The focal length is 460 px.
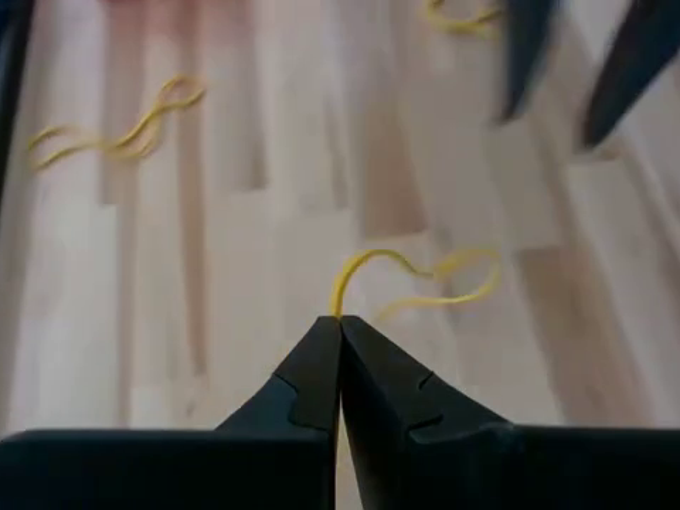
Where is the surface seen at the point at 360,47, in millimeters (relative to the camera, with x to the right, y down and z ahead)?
(14, -148, 331)

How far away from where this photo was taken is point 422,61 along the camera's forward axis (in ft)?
1.062

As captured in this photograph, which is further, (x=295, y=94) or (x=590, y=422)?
(x=295, y=94)

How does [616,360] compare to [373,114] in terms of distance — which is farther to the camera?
[373,114]

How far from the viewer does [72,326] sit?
0.846 ft

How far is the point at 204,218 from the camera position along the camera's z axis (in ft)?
0.927

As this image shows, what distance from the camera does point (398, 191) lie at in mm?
285

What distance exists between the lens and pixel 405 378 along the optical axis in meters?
0.074

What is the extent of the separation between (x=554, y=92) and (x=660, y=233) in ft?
0.356

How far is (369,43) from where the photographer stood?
1.089 ft

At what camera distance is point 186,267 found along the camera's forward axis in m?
0.271

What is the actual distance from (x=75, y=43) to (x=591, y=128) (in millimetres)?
371

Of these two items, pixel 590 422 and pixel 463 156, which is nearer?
pixel 590 422

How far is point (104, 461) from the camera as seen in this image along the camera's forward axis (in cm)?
3.4

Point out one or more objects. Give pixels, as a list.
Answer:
- yellow rubber band [439,299]

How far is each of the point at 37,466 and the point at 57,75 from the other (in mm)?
388

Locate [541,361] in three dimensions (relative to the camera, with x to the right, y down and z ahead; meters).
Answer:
(0.104, 0.055, 0.245)

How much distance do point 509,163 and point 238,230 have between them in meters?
0.171
